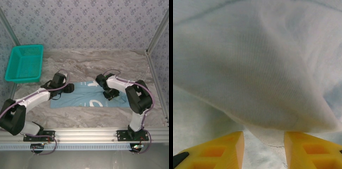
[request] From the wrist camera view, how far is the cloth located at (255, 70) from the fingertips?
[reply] about 4.6 centimetres
